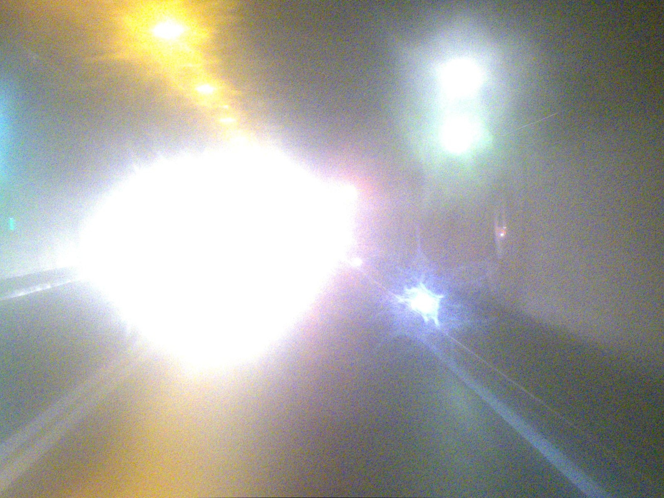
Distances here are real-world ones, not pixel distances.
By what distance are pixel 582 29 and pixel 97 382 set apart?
22.7 feet

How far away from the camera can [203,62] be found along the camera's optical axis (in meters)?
30.3

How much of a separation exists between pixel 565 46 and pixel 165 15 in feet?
30.6

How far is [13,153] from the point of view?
3407 cm

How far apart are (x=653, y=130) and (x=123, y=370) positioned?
590 cm

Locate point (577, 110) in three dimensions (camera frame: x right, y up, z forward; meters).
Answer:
(2.97, 1.67, 17.27)

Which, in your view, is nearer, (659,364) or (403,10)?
(659,364)

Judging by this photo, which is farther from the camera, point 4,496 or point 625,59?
point 625,59

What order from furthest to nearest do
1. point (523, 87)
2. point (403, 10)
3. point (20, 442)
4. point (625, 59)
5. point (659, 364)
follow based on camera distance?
point (403, 10), point (523, 87), point (625, 59), point (659, 364), point (20, 442)

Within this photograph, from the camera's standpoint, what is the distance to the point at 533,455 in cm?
948

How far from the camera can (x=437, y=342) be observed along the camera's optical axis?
59.6ft

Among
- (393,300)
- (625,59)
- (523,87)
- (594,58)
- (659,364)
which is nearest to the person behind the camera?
(659,364)

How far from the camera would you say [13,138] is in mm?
33493

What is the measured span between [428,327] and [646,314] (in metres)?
6.89

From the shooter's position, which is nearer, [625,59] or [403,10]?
[625,59]

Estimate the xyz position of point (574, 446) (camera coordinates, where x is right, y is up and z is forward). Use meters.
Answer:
(1.54, -1.25, 9.09)

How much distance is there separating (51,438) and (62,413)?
4.91 feet

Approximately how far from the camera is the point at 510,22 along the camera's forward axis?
2018cm

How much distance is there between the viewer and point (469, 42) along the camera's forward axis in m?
24.5

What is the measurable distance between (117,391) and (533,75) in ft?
31.4

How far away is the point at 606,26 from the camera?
15164 mm

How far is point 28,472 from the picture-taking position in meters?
8.65

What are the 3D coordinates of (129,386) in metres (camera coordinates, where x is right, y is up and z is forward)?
(-1.89, -1.27, 13.20)
